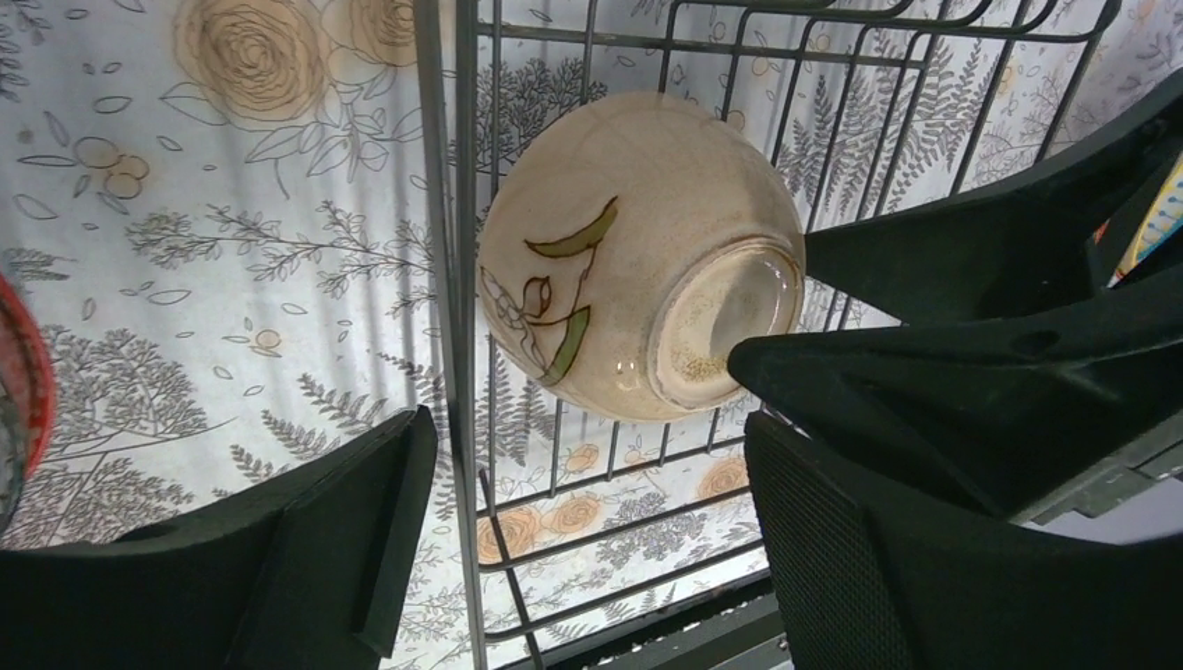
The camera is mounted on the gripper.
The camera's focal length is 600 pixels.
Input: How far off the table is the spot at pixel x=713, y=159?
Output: Roughly 2.9 inches.
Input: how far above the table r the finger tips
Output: Roughly 4.2 inches.
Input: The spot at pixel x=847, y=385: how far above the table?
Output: Roughly 5.0 inches.
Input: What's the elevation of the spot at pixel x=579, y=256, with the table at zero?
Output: Roughly 2.9 inches.
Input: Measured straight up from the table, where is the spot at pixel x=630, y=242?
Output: Roughly 3.2 inches.
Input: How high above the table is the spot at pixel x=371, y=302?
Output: Roughly 0.0 inches.
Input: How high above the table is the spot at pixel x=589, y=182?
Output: Roughly 2.6 inches.
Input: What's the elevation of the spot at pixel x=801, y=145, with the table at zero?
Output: Roughly 0.0 inches.
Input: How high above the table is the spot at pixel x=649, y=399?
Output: Roughly 3.6 inches.
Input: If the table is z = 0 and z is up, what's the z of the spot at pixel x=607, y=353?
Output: Roughly 3.4 inches.
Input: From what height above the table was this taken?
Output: Roughly 8.3 inches.
